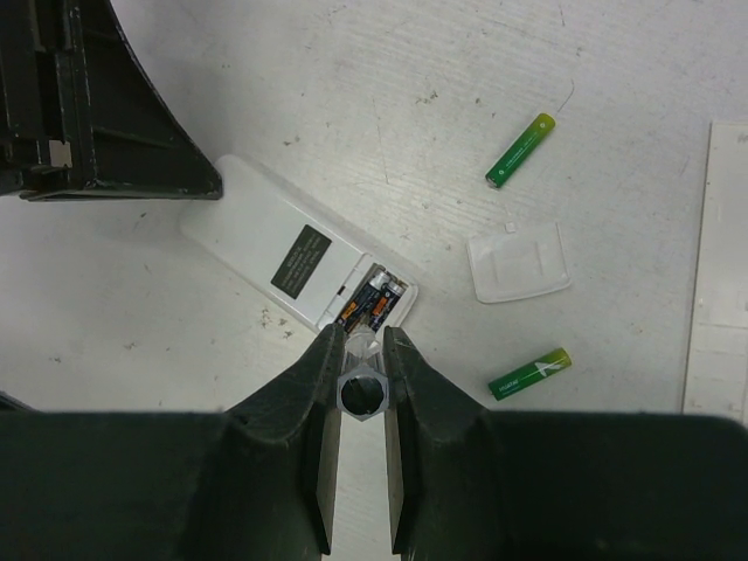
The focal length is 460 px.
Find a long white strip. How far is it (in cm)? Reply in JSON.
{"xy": [715, 269], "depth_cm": 22.7}
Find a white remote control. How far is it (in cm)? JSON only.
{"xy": [275, 250], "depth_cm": 24.4}
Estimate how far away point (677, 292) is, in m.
0.231
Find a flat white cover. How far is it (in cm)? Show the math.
Location: (517, 263)
Endpoints: (471, 273), (564, 254)
Size in the image = sqrt((564 - 471)**2 + (273 - 254)**2) = 95 px
True size ~ 4.8 cm
Depth = focal length * true size / size in the image = 460 * 4.8 / 95 = 23.2 cm
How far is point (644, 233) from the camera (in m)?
0.233
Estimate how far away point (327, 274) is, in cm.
24.0
